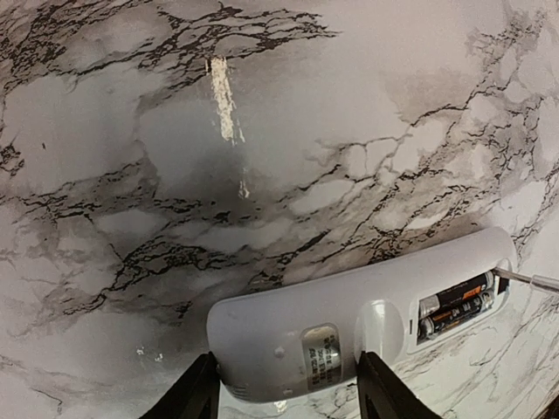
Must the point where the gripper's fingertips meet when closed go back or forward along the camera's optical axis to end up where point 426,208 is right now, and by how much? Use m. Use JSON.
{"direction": "forward", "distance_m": 0.021}

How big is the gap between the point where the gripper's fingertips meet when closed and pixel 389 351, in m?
0.036

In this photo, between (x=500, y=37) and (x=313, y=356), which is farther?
(x=500, y=37)

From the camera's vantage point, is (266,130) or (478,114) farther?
(478,114)

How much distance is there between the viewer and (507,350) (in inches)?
6.04

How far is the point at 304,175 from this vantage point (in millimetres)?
99

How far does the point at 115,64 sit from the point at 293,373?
4.61 inches

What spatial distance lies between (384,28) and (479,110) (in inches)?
2.43

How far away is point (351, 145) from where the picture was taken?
0.102 metres

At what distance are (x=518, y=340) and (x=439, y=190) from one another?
151mm

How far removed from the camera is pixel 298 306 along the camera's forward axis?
0.092 m

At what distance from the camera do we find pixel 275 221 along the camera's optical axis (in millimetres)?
99

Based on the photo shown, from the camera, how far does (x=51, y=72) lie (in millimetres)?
72

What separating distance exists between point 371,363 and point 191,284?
0.212 ft

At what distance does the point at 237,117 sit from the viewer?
3.59 inches

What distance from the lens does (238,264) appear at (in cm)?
9.9

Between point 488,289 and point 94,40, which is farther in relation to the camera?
point 488,289

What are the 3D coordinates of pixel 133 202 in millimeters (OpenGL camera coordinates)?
(-49, 4, -87)

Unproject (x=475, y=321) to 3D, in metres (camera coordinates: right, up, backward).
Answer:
(0.085, -0.047, -0.107)

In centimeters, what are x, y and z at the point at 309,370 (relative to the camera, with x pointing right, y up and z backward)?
(0.8, -5.0, -8.6)

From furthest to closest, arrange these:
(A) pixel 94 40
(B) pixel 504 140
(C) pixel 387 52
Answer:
(B) pixel 504 140 → (C) pixel 387 52 → (A) pixel 94 40

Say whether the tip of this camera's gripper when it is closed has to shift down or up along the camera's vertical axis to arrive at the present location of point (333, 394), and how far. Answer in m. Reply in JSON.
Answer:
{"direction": "down", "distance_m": 0.030}

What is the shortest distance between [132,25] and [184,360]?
0.123m

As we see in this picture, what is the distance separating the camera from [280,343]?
0.086 m

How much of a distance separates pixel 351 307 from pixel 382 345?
0.019m

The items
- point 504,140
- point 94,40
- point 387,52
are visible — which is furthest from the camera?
point 504,140

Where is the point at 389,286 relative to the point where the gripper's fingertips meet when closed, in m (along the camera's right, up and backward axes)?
(0.035, 0.029, -0.003)
